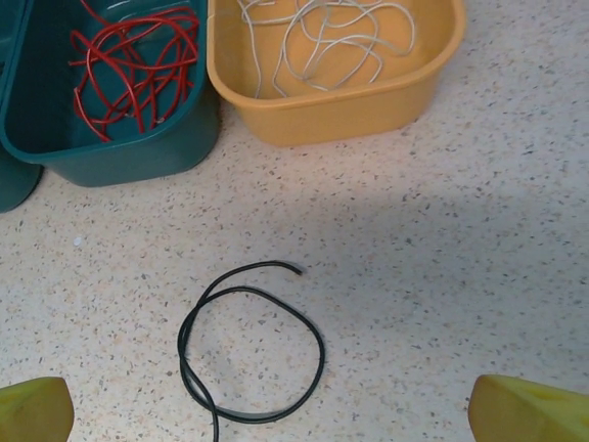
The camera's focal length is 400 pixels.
1. Rotate the picture 90 degrees anticlockwise: which edge, bottom or top, is the teal bin at (42,132) now closer to?
Bottom
2. Which half of the picture would contain the part of the teal bin at (42,132), left or right, after a flip that keeps the left and right edges where they are?
Left
